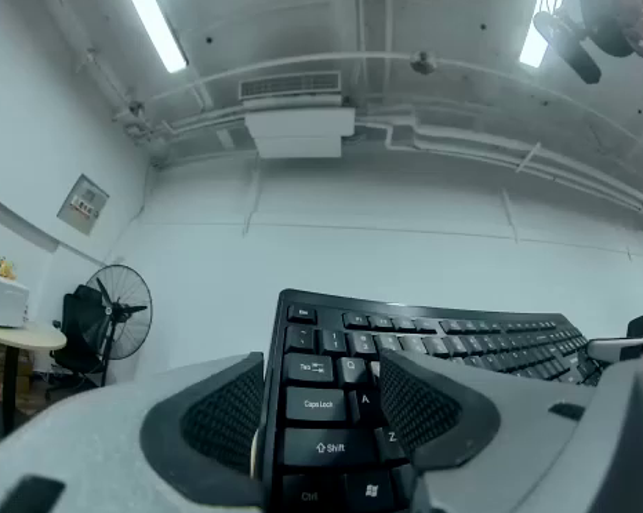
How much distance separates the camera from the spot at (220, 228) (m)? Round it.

1.9

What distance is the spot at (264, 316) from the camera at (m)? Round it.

1.6

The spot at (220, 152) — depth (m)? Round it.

2.2

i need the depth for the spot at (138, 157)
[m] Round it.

2.0

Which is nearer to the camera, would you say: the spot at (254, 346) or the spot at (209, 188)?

spot at (254, 346)

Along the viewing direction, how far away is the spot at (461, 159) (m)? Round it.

2.0

